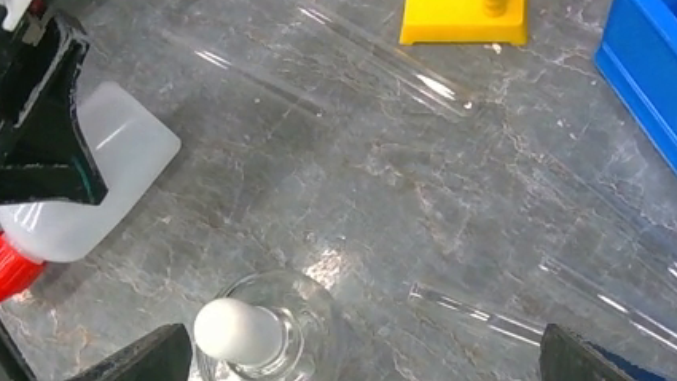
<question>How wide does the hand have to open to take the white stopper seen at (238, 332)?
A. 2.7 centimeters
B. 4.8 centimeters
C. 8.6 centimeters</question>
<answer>A</answer>
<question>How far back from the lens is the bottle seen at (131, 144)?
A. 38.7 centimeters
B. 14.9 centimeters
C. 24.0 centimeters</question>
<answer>A</answer>
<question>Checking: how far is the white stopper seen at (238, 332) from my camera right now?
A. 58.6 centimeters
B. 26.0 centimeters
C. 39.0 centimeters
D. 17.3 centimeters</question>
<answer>B</answer>
